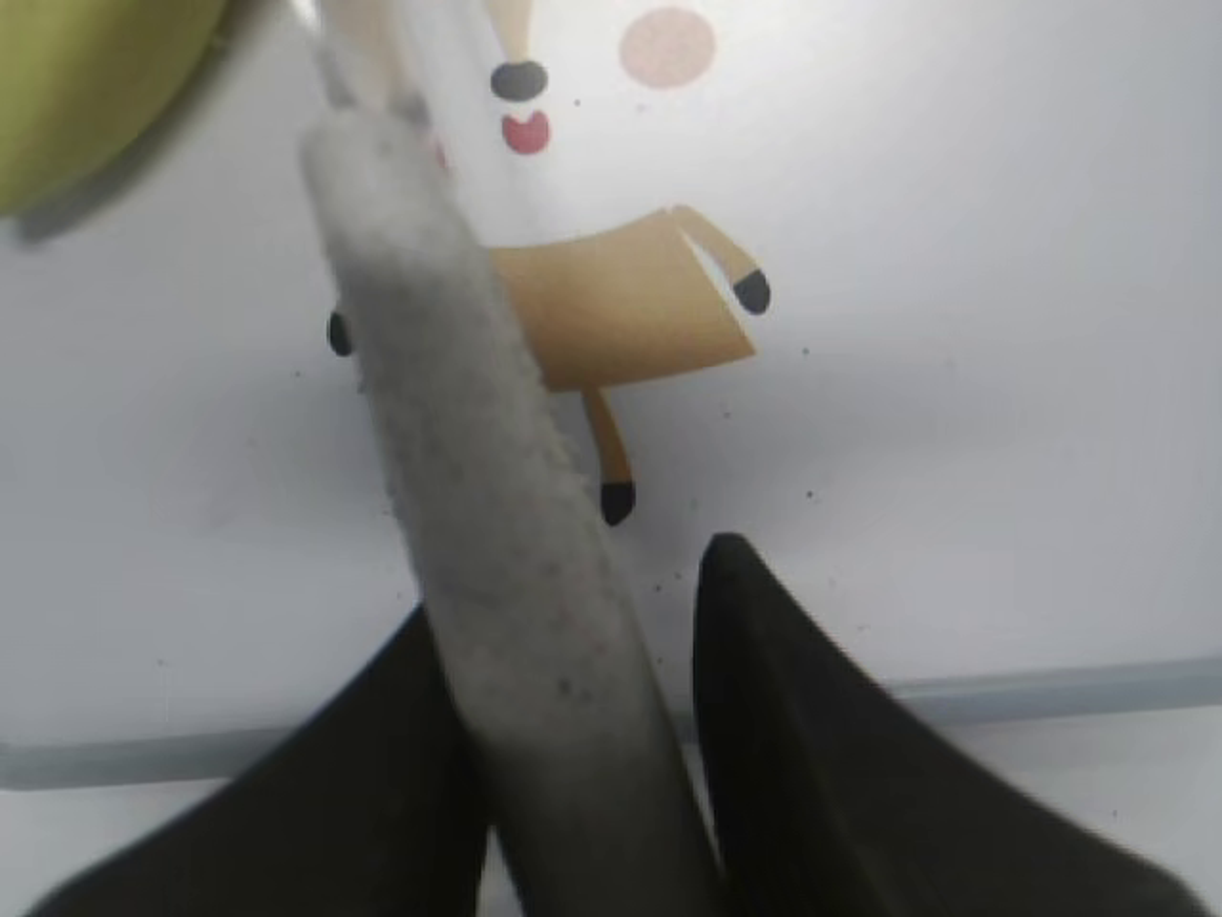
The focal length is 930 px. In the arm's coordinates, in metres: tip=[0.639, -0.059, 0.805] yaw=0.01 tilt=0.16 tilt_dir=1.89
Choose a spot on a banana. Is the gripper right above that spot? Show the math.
Banana: at (90, 67)
Going straight down, the gripper lands at: (605, 620)
Error right in the picture ≈ -0.064 m
Error up in the picture ≈ 0.068 m
Picture right, in the arm's axes = (cos(yaw), sin(yaw)) = (cos(0.01), sin(0.01)) = (1.000, 0.010)
Picture up, in the arm's axes = (-sin(yaw), cos(yaw)) = (-0.010, 1.000)
Move = error right · picture right + error up · picture up = -0.064 · (1.000, 0.010) + 0.068 · (-0.010, 1.000) = (-0.065, 0.067) m
Target = tip + move = (0.639, -0.059) + (-0.065, 0.067) = (0.574, 0.008) m
Length of the move = √((-0.065)² + 0.067²) = 0.093 m
Lined up (within 0.02 m)? 0.093 ≥ 0.02, so no
